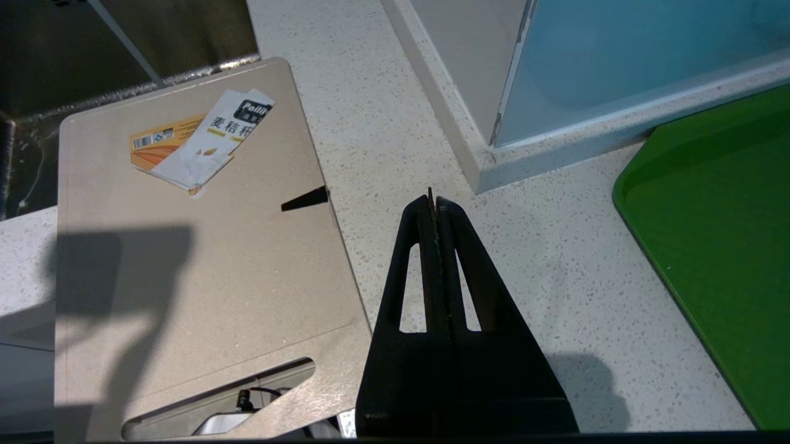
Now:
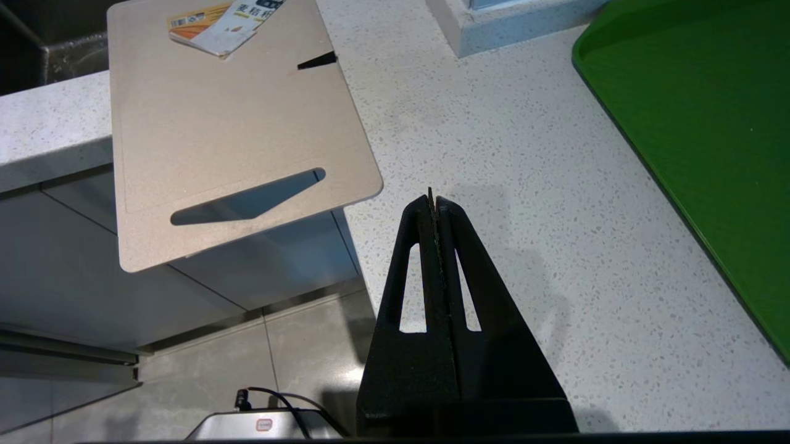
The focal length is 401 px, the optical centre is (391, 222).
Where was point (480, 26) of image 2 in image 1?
[503, 166]
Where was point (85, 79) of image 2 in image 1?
[29, 218]
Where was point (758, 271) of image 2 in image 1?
out of view
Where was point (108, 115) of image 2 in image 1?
[53, 271]
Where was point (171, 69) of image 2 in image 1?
[131, 208]
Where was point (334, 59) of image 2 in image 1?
[326, 196]
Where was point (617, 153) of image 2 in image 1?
[675, 336]
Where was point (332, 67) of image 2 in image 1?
[324, 208]
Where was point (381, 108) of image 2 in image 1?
[383, 266]
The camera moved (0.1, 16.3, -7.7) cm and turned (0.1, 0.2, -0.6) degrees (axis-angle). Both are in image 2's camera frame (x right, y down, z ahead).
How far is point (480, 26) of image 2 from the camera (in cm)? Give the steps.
Same point in image 1: (503, 166)
Lens distortion: small
Without the rotation = (503, 166) rotated by (-0.1, -0.2, 0.6) degrees = (502, 168)
Disparity in y = 168 - 26 = 142 px
Pixels from centre = 168 - 222 = -54 px
Depth = (focal length * move down - pixels from centre * move ahead) / disparity = (401 * 16.3 - (-54) * (-7.7)) / 142 = (6536.3 - 415.8) / 142 = 6120.5 / 142 = 43.1 cm
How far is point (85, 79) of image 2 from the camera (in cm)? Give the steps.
Same point in image 1: (29, 218)
Lens distortion: small
Without the rotation = (29, 218) rotated by (-0.1, -0.2, 0.6) degrees = (27, 215)
Disparity in y = 215 - 79 = 136 px
Pixels from centre = 215 - 222 = -7 px
Depth = (focal length * move down - pixels from centre * move ahead) / disparity = (401 * 16.3 - (-7) * (-7.7)) / 136 = (6536.3 - 53.9) / 136 = 6482.4 / 136 = 47.7 cm
